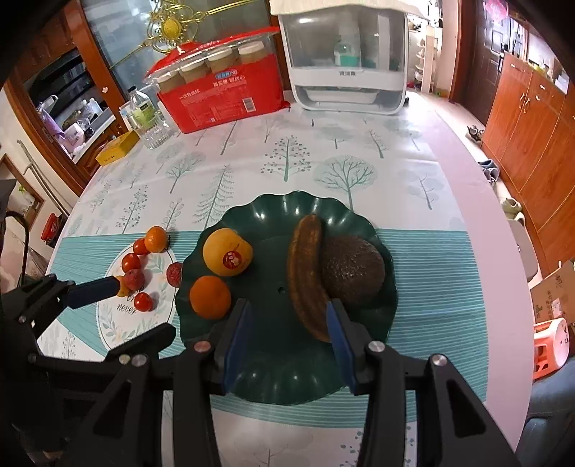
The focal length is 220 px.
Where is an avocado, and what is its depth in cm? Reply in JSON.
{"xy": [352, 271], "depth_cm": 18.3}
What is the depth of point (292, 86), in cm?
38.8
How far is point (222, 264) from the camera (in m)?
0.22
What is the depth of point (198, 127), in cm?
47.8
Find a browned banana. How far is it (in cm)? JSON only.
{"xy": [306, 277], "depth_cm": 20.4}
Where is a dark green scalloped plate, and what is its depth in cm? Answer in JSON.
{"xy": [288, 377], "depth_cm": 18.1}
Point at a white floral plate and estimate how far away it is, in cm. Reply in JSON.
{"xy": [108, 323], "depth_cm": 25.5}
